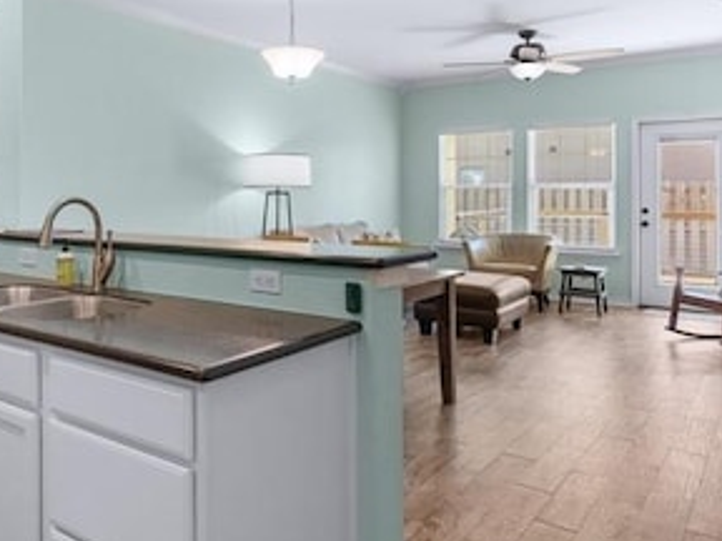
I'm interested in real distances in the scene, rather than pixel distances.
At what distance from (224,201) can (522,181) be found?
3975 mm

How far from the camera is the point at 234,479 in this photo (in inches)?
61.3

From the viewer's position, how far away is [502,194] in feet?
29.0

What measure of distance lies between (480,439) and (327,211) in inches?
169

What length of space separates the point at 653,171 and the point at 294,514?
23.8 feet

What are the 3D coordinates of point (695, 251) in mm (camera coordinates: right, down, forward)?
(3293, -265, 8063)

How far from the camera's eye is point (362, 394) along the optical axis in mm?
1981

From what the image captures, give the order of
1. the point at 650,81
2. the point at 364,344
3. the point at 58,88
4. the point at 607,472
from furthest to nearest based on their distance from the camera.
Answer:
the point at 650,81
the point at 58,88
the point at 607,472
the point at 364,344

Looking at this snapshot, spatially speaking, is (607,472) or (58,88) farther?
(58,88)

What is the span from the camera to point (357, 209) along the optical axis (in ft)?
27.1

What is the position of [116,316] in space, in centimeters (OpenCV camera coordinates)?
(-72, 14, 193)

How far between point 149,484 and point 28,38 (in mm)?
3673

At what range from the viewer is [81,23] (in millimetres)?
4457

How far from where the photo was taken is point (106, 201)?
188 inches

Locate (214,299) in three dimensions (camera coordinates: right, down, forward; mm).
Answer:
(-483, 92, 2196)

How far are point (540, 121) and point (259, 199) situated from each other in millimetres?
3644

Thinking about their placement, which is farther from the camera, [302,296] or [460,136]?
[460,136]

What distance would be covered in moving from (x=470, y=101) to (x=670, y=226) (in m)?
2.51

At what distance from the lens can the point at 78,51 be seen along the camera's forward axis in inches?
176

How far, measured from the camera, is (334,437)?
194cm

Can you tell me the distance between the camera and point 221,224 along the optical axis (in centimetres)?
610

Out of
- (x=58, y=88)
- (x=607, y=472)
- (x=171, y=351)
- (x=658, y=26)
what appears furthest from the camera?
(x=658, y=26)

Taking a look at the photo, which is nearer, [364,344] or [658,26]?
[364,344]
